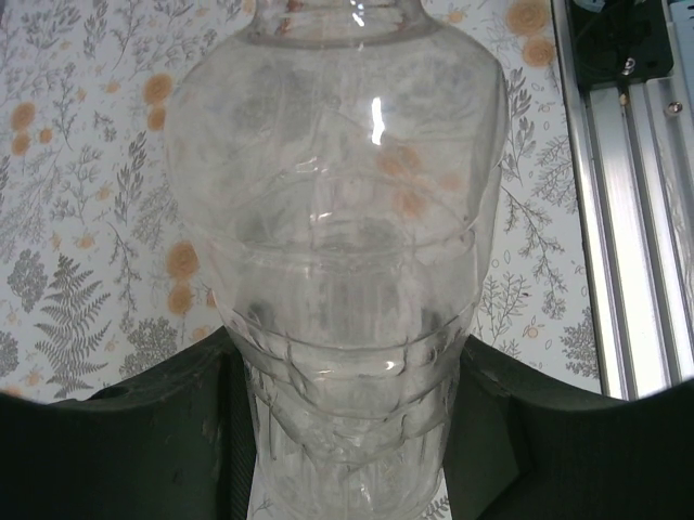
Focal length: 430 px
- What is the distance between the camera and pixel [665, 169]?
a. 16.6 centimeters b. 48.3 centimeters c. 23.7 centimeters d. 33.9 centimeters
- d
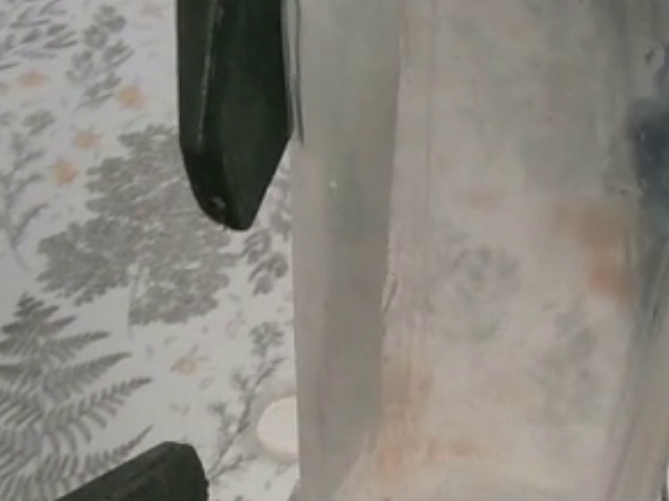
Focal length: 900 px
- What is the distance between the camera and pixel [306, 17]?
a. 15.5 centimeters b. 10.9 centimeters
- b
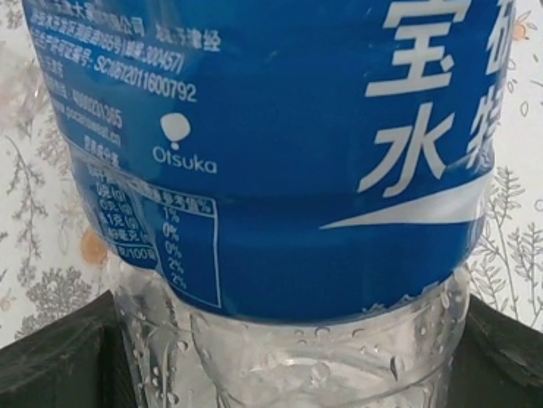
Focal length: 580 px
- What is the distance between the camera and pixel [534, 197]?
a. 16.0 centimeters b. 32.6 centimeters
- b
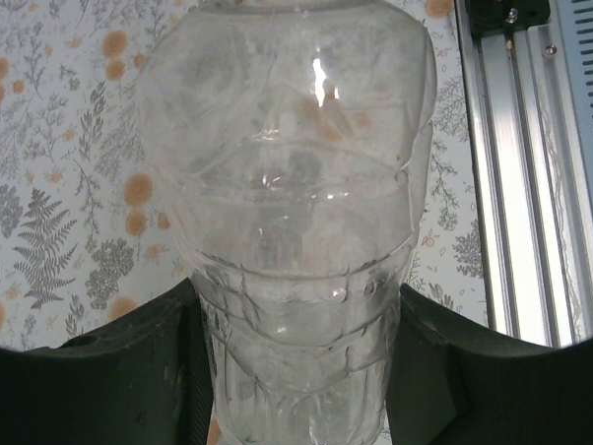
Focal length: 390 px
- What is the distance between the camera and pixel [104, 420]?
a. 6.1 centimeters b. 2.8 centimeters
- a
